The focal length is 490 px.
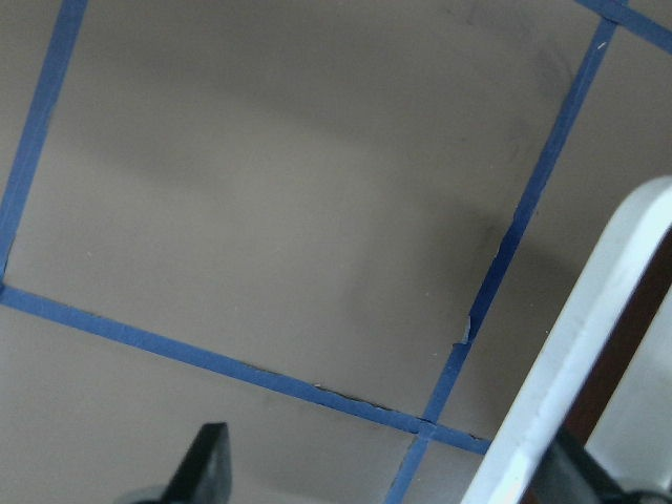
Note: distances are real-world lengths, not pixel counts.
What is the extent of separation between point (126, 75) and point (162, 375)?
5.87 inches

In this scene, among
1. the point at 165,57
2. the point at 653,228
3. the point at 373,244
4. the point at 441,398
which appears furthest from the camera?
the point at 441,398

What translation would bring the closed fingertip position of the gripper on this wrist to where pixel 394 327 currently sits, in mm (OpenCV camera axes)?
(18, -17, 105)

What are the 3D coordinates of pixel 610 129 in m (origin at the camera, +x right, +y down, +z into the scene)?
(0.144, -0.064, 0.260)

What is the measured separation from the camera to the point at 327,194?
0.246 meters

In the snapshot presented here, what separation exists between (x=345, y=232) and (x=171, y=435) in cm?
14.3

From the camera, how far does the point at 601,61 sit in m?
0.252

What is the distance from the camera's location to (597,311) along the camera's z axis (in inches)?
4.76

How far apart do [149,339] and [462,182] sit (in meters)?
0.181

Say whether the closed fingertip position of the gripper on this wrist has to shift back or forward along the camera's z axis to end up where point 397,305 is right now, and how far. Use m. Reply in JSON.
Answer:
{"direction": "forward", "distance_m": 0.103}

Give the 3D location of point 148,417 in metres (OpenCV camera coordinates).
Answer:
(-0.102, 0.089, 0.256)

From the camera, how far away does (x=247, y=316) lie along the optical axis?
0.830ft

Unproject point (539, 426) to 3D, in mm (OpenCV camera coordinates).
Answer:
(51, 46, 126)

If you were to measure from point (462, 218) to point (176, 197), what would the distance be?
0.146 meters

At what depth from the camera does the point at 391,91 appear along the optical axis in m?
0.241

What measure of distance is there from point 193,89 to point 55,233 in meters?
0.096

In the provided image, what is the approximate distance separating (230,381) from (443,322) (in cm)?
12.0

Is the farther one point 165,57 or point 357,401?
point 357,401

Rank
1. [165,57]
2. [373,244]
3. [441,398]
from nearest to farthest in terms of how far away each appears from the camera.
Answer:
[165,57] < [373,244] < [441,398]

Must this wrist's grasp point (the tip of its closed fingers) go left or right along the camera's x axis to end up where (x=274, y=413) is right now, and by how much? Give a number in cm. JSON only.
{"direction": "left", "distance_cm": 4.8}

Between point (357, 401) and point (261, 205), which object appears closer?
point (261, 205)

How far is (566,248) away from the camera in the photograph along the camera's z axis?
269mm

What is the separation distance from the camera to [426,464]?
28.4 centimetres

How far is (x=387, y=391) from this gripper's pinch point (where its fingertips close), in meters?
0.115

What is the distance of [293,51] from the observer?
23.1 centimetres

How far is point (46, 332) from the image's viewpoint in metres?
0.241

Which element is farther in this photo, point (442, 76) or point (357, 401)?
point (357, 401)
